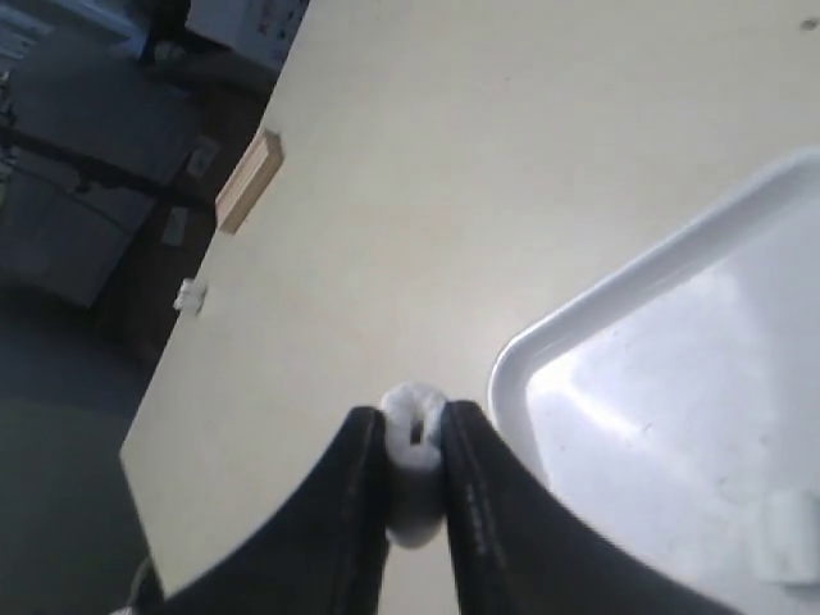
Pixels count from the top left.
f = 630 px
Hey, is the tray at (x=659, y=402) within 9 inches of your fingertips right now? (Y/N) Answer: Y
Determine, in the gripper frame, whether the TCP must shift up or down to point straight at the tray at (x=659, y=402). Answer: down
